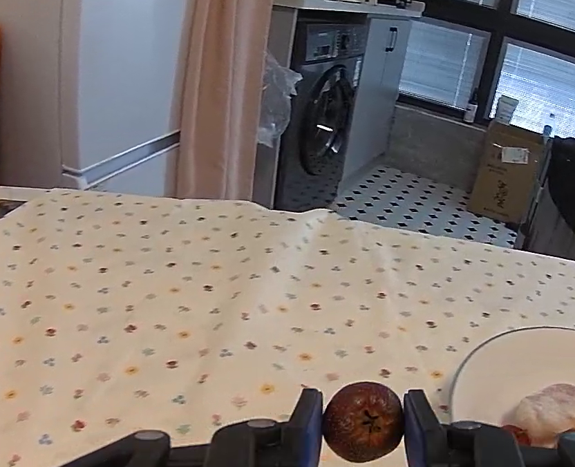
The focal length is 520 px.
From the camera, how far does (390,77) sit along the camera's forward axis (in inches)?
98.10

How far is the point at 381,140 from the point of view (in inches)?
106.17

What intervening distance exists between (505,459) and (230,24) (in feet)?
3.887

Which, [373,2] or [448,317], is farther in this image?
[373,2]

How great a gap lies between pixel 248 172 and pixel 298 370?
1.091 meters

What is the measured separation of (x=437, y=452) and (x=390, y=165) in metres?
2.833

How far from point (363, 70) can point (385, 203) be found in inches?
25.07

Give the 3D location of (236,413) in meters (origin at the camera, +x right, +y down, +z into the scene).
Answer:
(-0.031, 0.100, 0.277)

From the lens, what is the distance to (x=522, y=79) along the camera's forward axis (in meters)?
2.473

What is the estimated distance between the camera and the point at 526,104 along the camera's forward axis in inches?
98.63

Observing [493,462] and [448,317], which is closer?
[493,462]

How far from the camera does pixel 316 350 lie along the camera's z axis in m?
0.336

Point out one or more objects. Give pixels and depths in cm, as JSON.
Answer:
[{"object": "flowered tablecloth", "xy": [164, 316], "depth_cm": 34.9}]

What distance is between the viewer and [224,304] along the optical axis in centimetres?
36.9

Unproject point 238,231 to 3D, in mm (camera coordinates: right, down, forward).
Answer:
(-45, -3, 469)

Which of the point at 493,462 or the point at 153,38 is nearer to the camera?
the point at 493,462

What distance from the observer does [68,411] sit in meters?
0.263

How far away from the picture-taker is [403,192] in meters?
2.534
